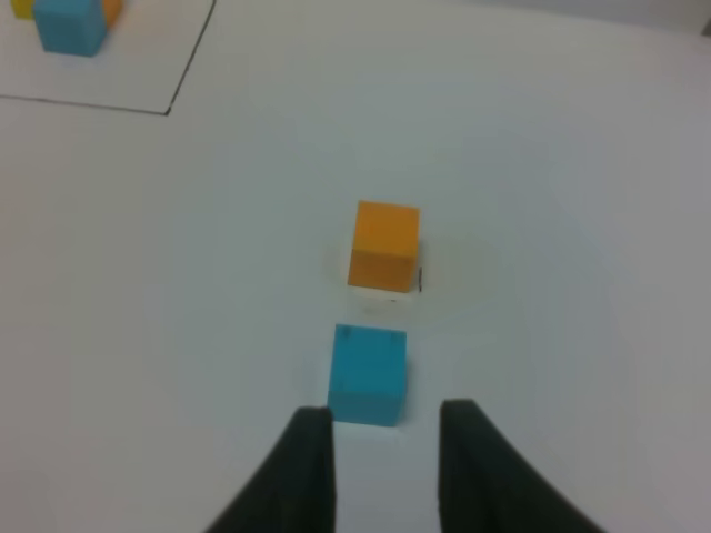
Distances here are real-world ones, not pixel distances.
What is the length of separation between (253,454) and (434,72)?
378 millimetres

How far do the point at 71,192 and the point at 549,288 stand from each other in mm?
331

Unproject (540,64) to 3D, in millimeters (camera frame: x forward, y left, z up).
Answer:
(621, -166, 185)

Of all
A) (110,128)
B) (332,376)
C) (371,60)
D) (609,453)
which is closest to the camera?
(609,453)

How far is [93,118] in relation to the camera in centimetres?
51.6

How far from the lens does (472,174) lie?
519 millimetres

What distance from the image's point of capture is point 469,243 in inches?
18.68

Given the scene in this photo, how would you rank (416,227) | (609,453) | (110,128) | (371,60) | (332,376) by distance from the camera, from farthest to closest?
(371,60), (110,128), (416,227), (332,376), (609,453)

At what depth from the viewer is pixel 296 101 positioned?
1.814 ft

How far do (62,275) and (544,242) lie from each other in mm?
322

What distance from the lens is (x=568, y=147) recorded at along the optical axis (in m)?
0.55

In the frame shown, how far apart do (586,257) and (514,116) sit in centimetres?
15.3

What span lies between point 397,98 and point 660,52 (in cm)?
27.8

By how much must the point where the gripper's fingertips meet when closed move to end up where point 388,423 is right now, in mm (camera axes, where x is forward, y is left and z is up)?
(257, -14, -57)

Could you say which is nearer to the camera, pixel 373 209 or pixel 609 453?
pixel 609 453

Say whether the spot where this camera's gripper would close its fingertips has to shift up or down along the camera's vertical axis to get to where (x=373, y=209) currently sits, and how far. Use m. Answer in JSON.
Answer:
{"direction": "up", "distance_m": 0.067}

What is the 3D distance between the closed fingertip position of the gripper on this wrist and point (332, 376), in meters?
0.24

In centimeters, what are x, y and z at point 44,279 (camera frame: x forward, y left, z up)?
(42.0, 19.2, -0.7)

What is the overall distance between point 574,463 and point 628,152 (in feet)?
0.94

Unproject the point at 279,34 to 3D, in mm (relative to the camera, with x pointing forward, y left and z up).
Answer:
(609, 70, 208)

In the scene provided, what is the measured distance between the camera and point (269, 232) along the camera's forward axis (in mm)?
462

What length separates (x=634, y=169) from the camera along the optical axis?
54.3 cm

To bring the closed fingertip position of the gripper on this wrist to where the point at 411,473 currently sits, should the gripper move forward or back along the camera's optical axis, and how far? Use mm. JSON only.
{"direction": "forward", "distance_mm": 246}

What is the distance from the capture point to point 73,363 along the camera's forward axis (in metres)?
0.39

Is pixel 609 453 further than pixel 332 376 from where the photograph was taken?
No

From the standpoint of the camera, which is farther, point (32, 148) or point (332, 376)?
point (32, 148)

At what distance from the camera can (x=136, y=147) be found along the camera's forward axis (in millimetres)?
500
